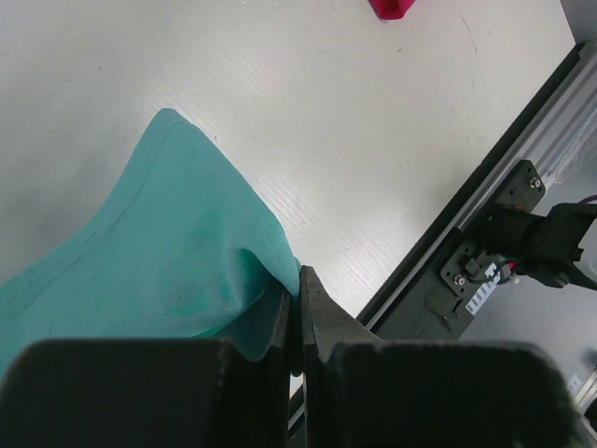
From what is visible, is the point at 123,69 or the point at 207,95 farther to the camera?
the point at 207,95

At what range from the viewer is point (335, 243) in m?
0.400

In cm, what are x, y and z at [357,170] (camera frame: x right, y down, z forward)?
(6.0, -6.3, 38.9)

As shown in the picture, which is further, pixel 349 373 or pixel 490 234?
pixel 490 234

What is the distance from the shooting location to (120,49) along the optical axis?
0.908ft

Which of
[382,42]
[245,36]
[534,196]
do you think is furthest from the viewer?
[534,196]

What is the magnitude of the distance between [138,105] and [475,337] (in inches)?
20.88

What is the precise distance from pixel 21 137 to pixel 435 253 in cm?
43.7

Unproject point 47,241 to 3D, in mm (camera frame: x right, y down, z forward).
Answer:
(-202, 9, 287)

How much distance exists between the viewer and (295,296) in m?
0.110

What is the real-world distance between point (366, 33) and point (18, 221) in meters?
0.345

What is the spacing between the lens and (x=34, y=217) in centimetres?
28.0

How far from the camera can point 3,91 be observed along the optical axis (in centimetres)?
25.5

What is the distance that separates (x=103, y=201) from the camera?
0.297 meters

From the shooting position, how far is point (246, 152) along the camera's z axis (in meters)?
0.336

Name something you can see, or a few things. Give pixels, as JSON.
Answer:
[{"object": "teal cloth", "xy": [168, 271]}]

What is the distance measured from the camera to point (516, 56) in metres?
0.442

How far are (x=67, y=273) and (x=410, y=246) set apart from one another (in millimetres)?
354
